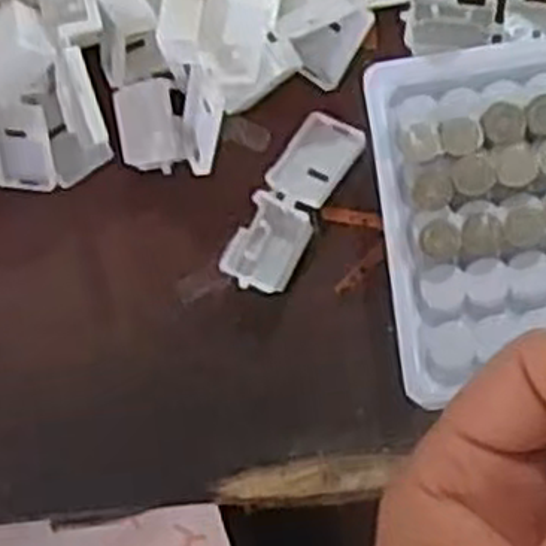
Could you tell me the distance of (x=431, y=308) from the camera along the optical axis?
28.7 centimetres

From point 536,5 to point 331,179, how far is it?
0.079 metres

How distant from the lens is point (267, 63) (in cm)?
30.3

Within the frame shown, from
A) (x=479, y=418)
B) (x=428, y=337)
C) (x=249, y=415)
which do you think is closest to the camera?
(x=479, y=418)

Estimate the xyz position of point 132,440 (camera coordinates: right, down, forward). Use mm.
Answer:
(-42, 51, 327)

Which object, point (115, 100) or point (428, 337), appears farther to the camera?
point (115, 100)

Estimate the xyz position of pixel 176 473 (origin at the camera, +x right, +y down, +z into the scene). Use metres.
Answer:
(-0.028, 0.060, 0.322)

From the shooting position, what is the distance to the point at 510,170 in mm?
282

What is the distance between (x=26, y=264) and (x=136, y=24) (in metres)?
0.086

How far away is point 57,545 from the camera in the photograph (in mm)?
1059

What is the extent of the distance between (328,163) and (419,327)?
61 millimetres

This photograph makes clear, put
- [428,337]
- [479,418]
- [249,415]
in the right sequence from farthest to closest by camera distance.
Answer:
1. [249,415]
2. [428,337]
3. [479,418]

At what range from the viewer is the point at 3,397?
0.336 metres

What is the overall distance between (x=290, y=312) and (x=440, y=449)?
0.321ft

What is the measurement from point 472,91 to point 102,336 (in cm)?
13.5

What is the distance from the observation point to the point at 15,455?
332 mm

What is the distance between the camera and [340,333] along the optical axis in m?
0.316

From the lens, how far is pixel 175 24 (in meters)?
0.295

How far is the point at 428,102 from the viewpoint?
11.60 inches

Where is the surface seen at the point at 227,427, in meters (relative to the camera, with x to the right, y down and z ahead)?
(-0.013, 0.046, 0.320)

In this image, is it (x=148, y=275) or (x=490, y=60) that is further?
(x=148, y=275)

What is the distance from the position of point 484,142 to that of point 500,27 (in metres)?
0.047

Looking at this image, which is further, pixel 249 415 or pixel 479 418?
pixel 249 415
